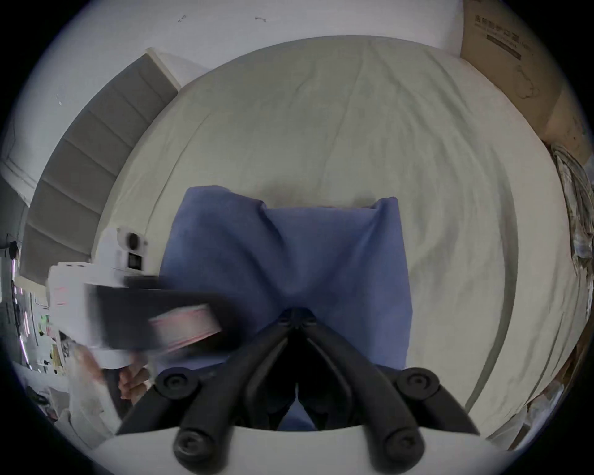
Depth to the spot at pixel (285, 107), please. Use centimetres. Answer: Estimated at 21.5 cm.
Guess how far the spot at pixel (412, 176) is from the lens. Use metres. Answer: Depth: 0.137 m.
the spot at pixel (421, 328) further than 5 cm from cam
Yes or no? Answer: Yes.
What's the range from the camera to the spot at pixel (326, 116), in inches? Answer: That's 7.4 in.
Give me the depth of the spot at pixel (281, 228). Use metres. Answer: It's roughly 0.138 m from the lens.
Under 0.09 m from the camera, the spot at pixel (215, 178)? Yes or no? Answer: No.
